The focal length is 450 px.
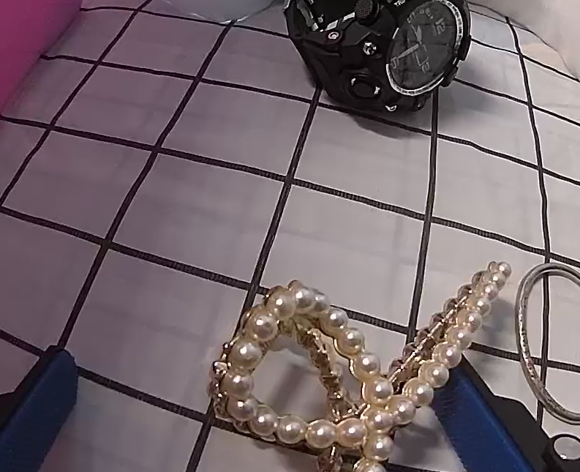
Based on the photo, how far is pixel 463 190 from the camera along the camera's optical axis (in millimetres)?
150

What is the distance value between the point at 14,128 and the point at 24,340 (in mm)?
89

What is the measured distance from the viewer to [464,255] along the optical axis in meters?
0.137

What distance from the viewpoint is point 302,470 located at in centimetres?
10.3

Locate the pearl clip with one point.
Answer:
[327,418]

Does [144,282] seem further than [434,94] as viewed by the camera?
No

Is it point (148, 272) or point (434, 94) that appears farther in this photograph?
point (434, 94)

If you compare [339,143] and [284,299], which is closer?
[284,299]

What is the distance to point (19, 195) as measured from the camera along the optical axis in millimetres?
135

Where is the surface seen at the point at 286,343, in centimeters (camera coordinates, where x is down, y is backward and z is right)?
(2.9, -11.9, -0.1)

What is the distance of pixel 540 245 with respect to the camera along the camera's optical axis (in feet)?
0.464

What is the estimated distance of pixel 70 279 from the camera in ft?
0.402

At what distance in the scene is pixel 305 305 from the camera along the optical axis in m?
0.089

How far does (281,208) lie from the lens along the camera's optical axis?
14.0 cm

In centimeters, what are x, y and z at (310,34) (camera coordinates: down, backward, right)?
(-6.9, -14.4, 0.8)

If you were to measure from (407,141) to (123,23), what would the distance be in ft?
0.457

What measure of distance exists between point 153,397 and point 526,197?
14.3cm

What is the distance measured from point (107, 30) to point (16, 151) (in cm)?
7.6
